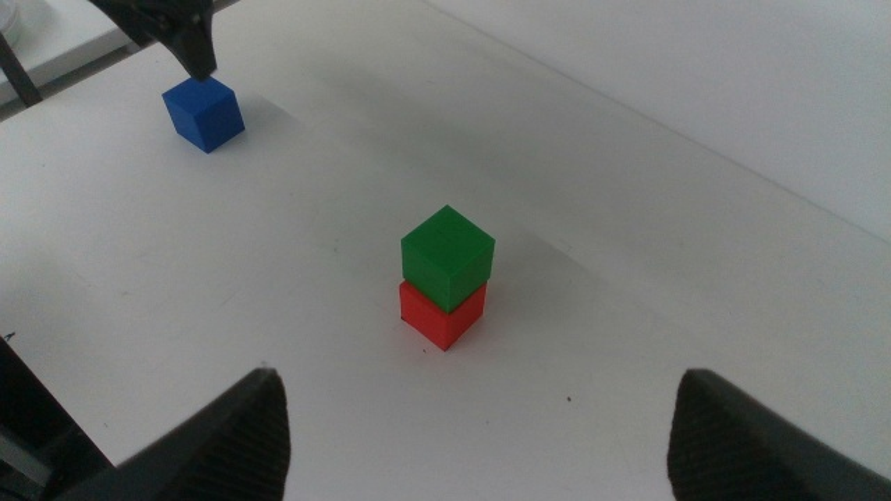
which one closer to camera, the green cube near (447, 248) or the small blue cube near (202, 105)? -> green cube
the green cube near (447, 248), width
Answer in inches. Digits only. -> 2.7
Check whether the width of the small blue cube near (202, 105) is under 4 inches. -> Yes
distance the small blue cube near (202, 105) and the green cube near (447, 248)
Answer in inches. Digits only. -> 12.2
